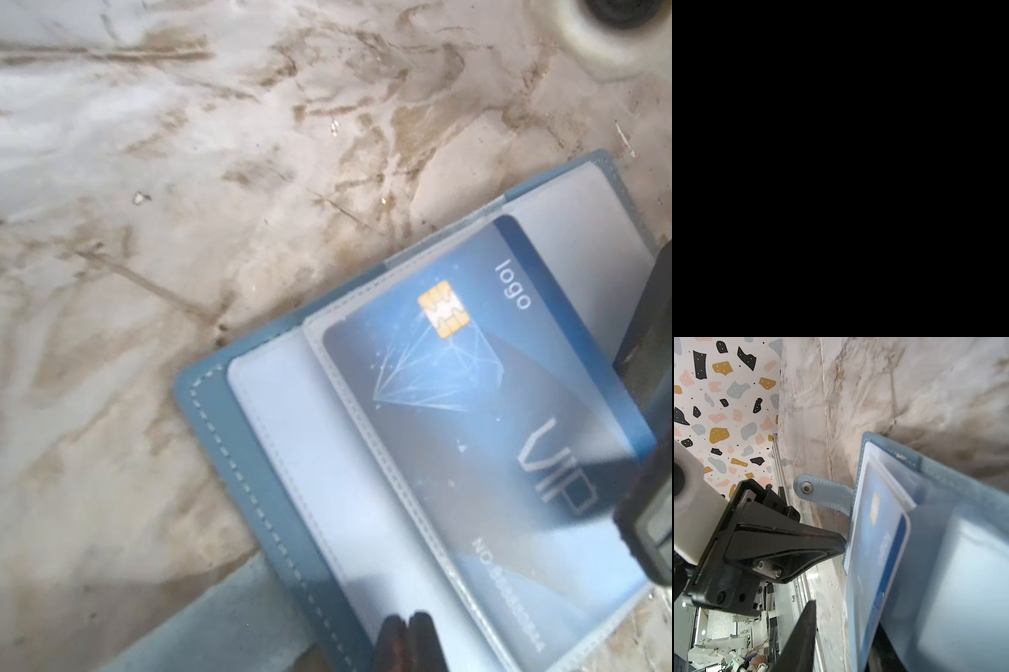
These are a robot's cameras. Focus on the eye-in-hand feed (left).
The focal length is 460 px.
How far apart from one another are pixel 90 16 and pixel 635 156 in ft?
0.695

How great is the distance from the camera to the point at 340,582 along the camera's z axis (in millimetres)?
96

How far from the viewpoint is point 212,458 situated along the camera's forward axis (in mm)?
105

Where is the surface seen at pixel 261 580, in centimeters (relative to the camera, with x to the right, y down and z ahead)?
(-1.5, 5.0, 10.0)

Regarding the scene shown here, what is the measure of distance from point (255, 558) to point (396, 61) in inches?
6.49

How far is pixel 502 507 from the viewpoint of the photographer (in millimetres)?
96

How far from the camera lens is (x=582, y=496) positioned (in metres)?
0.095

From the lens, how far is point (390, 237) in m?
0.147

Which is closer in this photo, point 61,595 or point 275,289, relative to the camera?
point 61,595

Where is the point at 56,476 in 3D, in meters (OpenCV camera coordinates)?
(-0.055, 0.027, 0.101)

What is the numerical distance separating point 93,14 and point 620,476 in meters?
0.179

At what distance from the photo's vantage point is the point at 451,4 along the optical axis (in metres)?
0.204

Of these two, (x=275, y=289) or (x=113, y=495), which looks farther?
(x=275, y=289)

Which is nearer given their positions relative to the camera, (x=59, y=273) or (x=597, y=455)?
(x=597, y=455)

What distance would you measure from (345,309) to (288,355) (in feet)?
0.053

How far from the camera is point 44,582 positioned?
3.69 inches

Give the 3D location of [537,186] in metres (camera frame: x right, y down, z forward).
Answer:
(0.057, -0.038, 0.126)

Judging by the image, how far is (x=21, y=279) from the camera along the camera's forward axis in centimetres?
11.5

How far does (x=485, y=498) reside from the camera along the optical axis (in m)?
0.097

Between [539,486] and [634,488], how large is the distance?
0.075 ft
